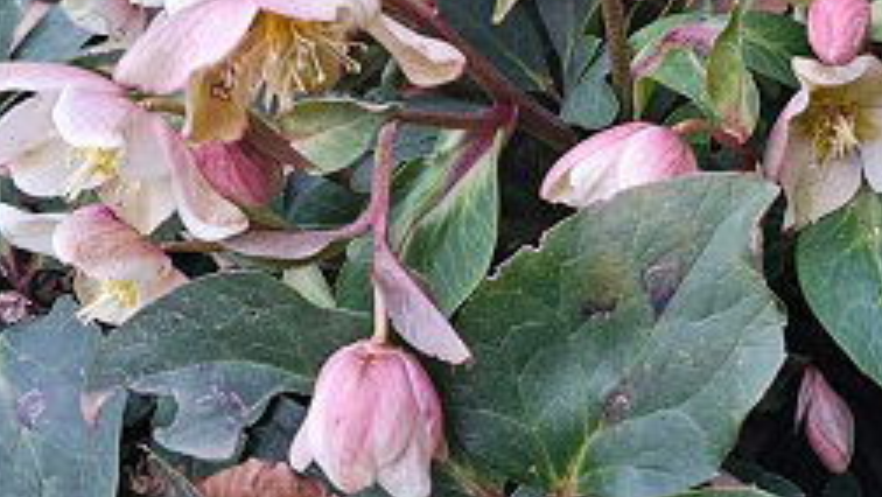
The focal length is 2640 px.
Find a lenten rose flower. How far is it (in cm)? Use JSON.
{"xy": [264, 43], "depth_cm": 63.4}
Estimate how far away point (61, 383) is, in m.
0.69
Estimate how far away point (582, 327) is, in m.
0.63
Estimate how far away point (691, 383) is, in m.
0.62
